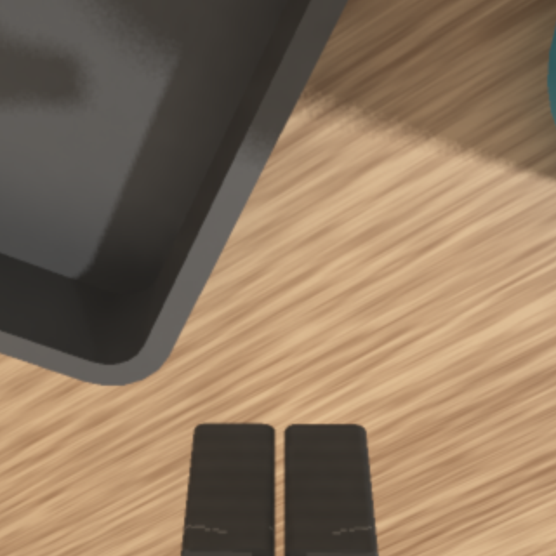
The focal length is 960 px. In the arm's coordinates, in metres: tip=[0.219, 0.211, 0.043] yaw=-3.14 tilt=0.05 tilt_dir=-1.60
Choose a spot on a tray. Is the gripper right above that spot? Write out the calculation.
Tray: pixel (13, 46)
Spot straight below the gripper: (280, 145)
Gap right in the image ~ -0.044 m
Gap up in the image ~ 0.020 m
Image right, in the arm's axes = (cos(yaw), sin(yaw)) = (cos(-3.14), sin(-3.14)) = (-1.000, -0.002)
Image up, in the arm's axes = (-sin(yaw), cos(yaw)) = (0.002, -1.000)
Move = gap right * image right + gap up * image up = -0.044 * (-1.000, -0.002) + 0.020 * (0.002, -1.000) = (0.044, -0.020) m
Goal = tip + move = (0.219, 0.211) + (0.044, -0.020) = (0.263, 0.191) m
Distance to move = sqrt(0.044**2 + (-0.020)**2) = 0.048 m
Lined up (within 0.02 m)? 0.048 >= 0.02, so no
